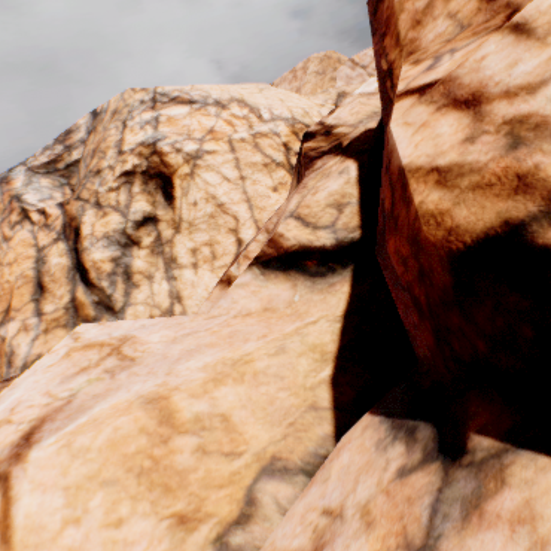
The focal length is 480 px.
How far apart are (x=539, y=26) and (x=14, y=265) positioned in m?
20.0

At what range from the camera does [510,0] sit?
3.92 meters

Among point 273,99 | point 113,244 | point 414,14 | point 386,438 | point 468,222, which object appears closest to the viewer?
point 468,222

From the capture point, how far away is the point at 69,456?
5.11 meters

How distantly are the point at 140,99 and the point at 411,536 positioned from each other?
20.6 metres

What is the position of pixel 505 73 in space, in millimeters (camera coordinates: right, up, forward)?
(1468, 1287, 2723)

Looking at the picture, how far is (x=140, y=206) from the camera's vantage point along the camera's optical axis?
18053 mm

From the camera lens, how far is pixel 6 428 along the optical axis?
5740 mm

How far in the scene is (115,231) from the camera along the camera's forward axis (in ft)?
58.0

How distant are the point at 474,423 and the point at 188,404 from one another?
10.7 ft

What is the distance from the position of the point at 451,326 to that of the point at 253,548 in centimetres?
271

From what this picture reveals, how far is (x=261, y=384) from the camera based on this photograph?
17.7 feet

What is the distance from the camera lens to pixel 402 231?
3183 mm

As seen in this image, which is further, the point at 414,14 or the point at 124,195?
the point at 124,195

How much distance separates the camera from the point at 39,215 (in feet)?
63.4

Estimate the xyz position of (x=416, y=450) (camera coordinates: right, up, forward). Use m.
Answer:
(0.88, -1.05, 2.99)

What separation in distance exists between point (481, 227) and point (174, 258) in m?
15.7

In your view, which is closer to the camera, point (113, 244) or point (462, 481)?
point (462, 481)

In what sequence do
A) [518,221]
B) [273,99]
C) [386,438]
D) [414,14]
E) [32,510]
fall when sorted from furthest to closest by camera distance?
[273,99]
[414,14]
[32,510]
[386,438]
[518,221]

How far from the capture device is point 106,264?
56.9 ft

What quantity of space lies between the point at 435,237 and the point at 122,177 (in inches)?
678

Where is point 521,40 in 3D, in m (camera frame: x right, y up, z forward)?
(1.60, 1.52, 2.73)

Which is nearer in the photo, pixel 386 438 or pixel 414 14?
pixel 386 438
